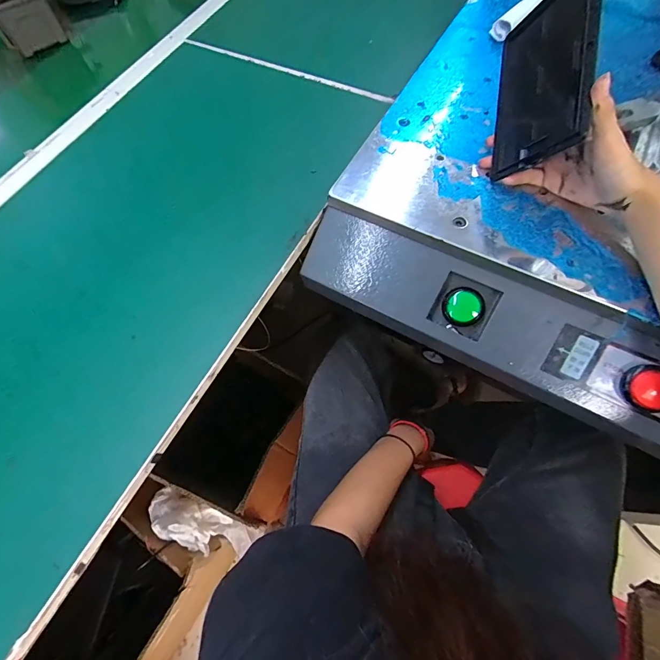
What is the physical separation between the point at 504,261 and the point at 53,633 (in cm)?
91.5

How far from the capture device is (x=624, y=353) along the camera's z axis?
0.381m

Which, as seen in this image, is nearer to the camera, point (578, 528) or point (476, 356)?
point (476, 356)

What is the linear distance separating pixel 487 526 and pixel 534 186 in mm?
409

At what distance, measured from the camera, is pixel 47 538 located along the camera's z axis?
1.552 ft

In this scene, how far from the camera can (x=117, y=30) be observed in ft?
2.608

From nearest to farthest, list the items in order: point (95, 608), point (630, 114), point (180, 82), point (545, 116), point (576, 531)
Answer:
point (545, 116), point (630, 114), point (576, 531), point (180, 82), point (95, 608)

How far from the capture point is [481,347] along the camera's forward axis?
41.8cm

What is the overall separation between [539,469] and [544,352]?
0.773 feet

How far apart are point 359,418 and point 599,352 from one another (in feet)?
0.991

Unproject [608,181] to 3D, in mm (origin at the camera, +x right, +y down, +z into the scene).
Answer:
(253, -137, 354)

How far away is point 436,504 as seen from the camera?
0.493 m

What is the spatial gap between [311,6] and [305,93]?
1.233ft

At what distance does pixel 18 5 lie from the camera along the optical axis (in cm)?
55.8

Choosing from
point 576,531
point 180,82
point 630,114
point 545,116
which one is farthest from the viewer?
point 180,82

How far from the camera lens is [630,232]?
36.7 centimetres

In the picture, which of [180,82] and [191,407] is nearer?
[191,407]

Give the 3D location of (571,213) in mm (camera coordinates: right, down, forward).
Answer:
(254, -124, 408)

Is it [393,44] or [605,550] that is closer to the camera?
[605,550]

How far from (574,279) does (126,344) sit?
596 mm

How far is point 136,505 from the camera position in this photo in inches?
26.01

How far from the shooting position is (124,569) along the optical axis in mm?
720

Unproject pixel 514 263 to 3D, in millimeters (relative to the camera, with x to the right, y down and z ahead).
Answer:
(185, -68, 388)
